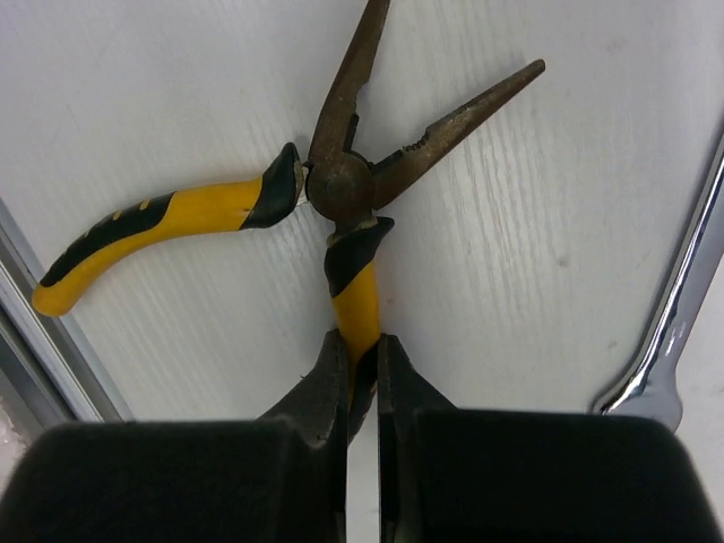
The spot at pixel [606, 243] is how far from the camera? 13.2 cm.
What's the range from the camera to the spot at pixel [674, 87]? 11.5 cm.
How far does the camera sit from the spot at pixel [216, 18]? 11.2 cm.
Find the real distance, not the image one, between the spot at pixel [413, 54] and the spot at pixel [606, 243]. 7.8 cm.
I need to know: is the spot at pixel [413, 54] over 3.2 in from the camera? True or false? True.
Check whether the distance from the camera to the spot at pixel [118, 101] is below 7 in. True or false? True.
